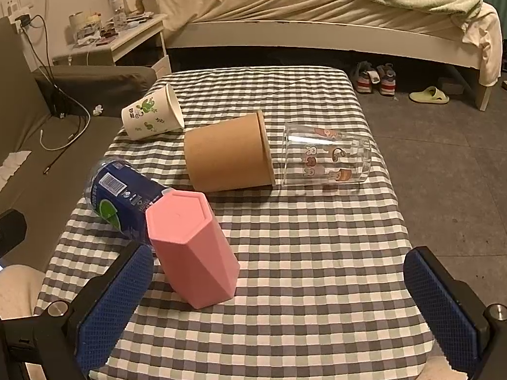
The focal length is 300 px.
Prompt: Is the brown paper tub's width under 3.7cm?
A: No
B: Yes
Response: A

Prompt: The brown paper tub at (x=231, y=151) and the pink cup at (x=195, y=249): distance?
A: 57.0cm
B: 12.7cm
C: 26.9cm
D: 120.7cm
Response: B

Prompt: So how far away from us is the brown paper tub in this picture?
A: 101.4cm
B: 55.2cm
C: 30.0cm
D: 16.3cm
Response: C

